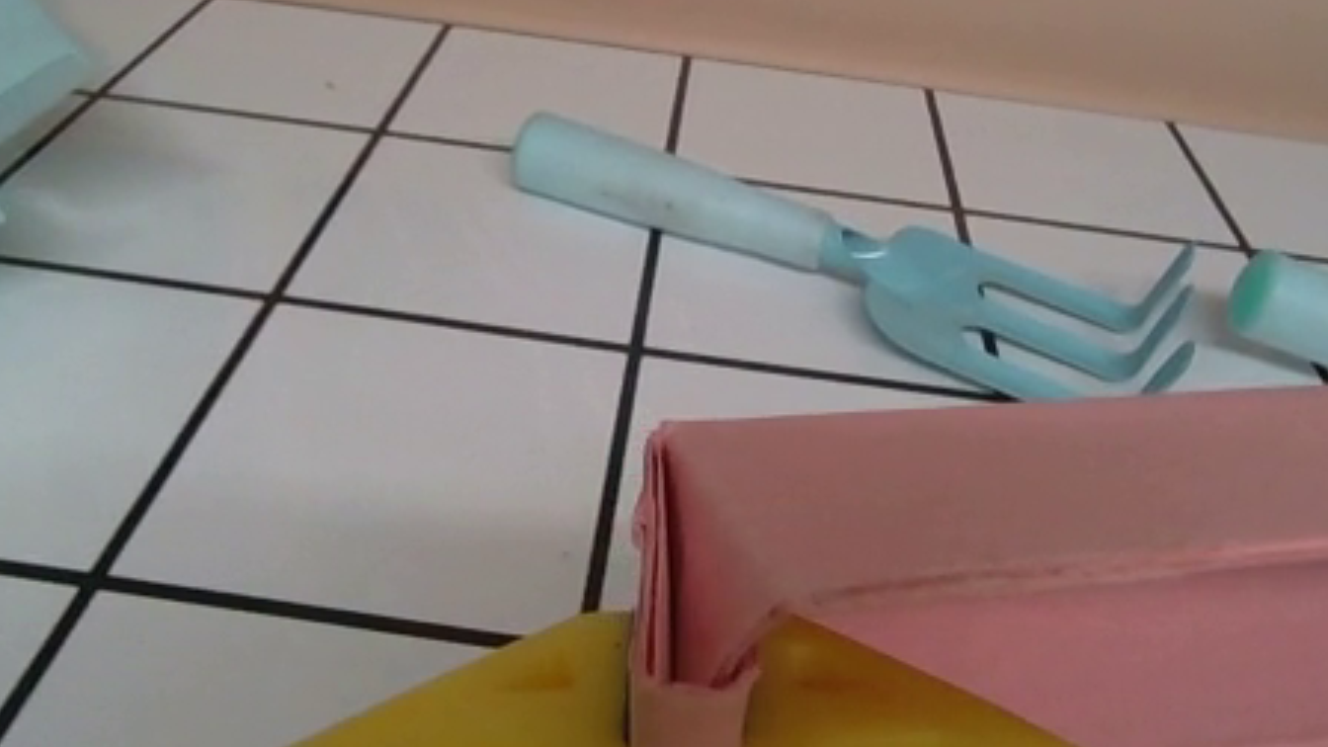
Prompt: Suppose the planner flips the frame vertically. Which side, right or left, holds the pink paper box @ <1199, 561>?
1) left
2) right
Response: 2

Prompt: Moving the pink paper box @ <1199, 561> which way, left or right, would make it more off-centre in the picture?
1) right
2) left
Response: 1

